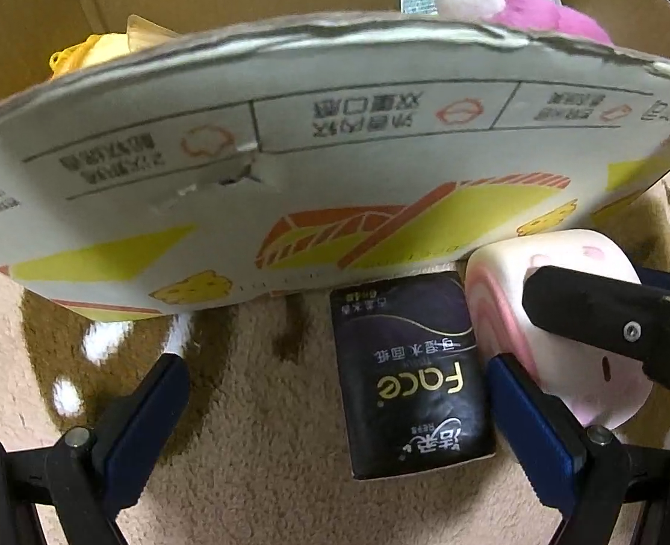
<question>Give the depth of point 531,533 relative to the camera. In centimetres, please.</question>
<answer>10.6</answer>
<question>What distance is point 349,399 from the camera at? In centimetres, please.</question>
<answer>11.1</answer>
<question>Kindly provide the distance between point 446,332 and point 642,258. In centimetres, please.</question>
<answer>13.8</answer>
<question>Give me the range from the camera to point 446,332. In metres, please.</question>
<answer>0.112</answer>
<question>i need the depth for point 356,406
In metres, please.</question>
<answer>0.109</answer>
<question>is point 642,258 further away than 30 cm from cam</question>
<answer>no</answer>
